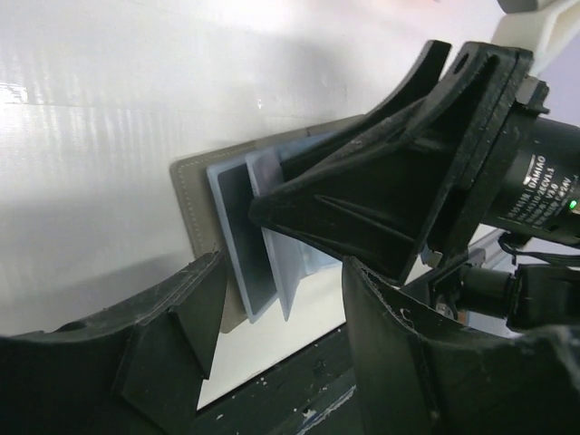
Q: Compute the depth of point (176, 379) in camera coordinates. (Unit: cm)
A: 8.9 centimetres.
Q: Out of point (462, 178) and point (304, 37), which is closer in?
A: Point (462, 178).
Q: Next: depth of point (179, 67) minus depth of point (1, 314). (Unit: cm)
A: 4.2 centimetres.
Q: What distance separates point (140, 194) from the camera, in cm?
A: 17.1 centimetres.
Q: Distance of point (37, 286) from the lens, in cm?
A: 14.4 centimetres.
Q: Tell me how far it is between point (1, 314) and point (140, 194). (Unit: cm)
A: 7.2 centimetres.
